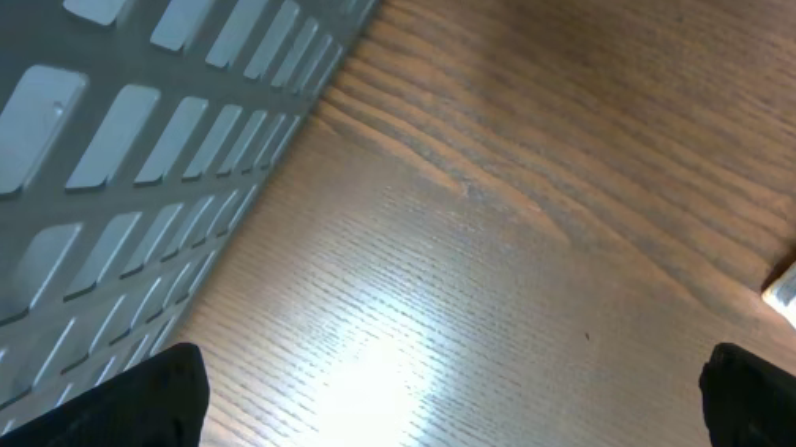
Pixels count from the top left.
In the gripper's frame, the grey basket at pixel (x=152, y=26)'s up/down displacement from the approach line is 0.056 m up.
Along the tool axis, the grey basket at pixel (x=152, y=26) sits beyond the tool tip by 0.049 m.
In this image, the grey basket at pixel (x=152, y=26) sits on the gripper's left.
